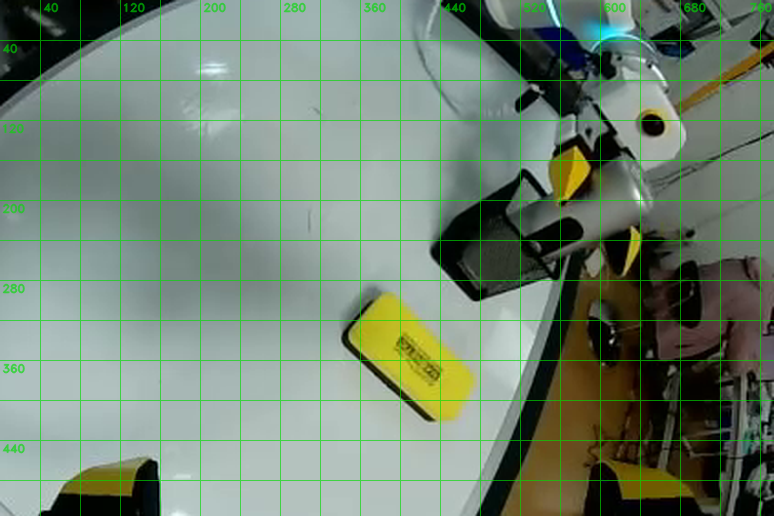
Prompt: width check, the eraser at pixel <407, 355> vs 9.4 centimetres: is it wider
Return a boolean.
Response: False

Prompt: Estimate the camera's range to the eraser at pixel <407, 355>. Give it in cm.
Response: 29.5 centimetres.

